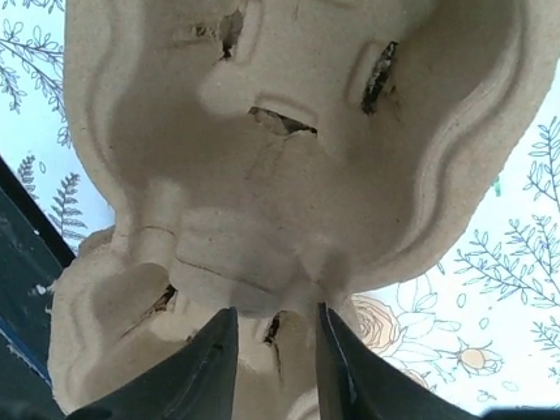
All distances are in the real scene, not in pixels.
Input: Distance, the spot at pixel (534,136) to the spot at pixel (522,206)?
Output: 3 cm
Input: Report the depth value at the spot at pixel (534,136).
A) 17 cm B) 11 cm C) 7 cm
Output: A
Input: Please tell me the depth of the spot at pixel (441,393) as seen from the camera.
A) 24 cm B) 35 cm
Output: A
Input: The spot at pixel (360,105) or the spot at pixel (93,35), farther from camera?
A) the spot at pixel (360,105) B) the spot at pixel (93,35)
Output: A
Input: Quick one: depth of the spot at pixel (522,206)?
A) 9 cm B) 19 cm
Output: B
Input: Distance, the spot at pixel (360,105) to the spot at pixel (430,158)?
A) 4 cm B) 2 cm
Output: A
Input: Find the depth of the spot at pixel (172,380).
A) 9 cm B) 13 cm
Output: A
